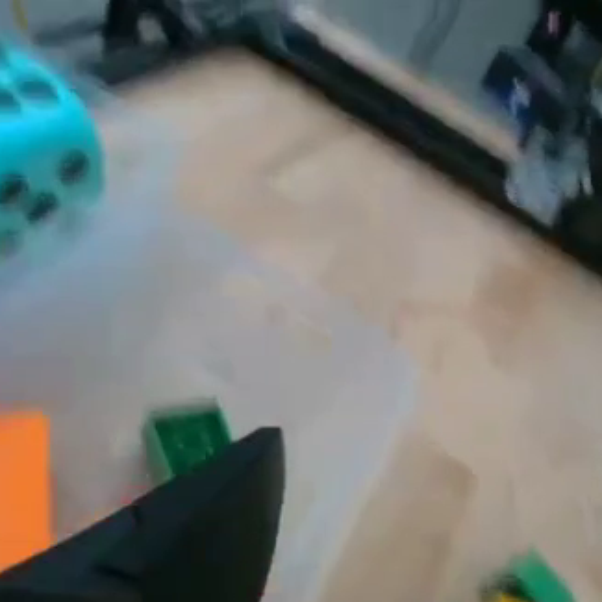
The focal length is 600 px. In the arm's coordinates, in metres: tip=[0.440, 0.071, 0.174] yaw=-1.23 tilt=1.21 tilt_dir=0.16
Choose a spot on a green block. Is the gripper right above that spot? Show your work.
Green block: at (184, 434)
Spot straight below the gripper: below the image
Error right in the image ≈ -0.040 m
Error up in the image ≈ 0.086 m
Image right, in the arm's axes = (cos(yaw), sin(yaw)) = (cos(-1.23), sin(-1.23)) = (0.334, -0.942)
Image up, in the arm's axes = (-sin(yaw), cos(yaw)) = (0.942, 0.334)
Move = error right × image right + error up × image up = -0.040 × (0.334, -0.942) + 0.086 × (0.942, 0.334) = (0.068, 0.066) m
Goal = tip + move = (0.440, 0.071) + (0.068, 0.066) = (0.508, 0.137) m
Length of the move = √(0.068² + 0.066²) = 0.095 m
Lined up (within 0.02 m)? 0.095 ≥ 0.02, so no
